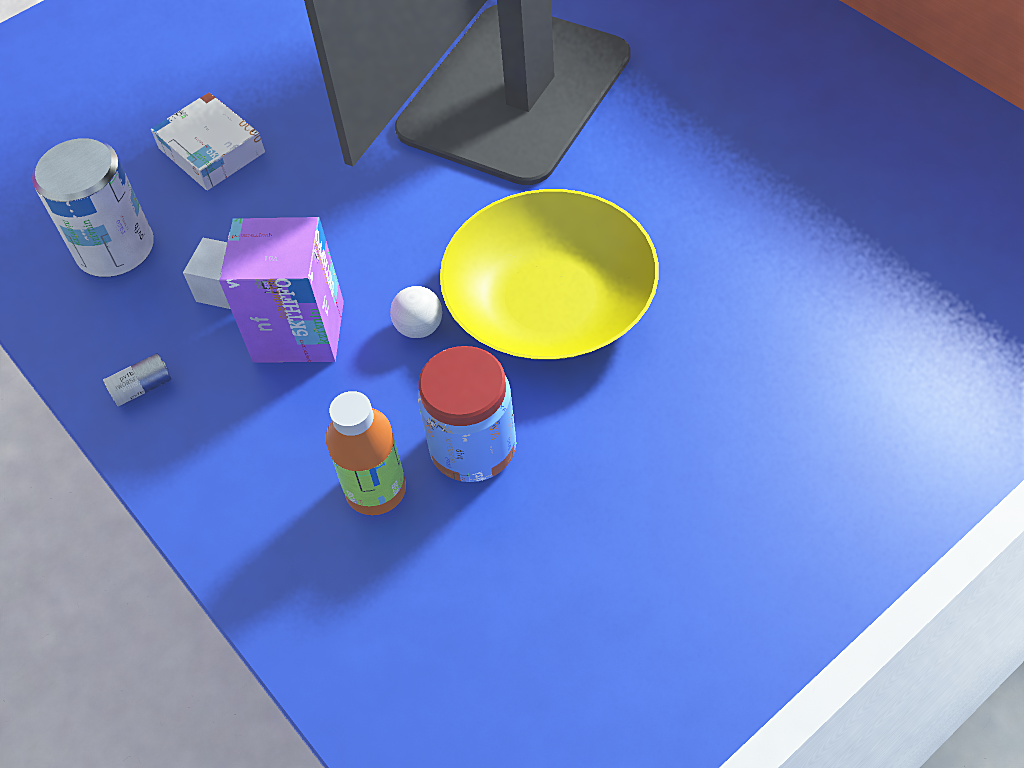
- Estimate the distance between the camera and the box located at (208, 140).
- 46.2 inches
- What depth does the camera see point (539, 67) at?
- 46.3 inches
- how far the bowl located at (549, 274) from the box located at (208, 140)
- 14.3 inches
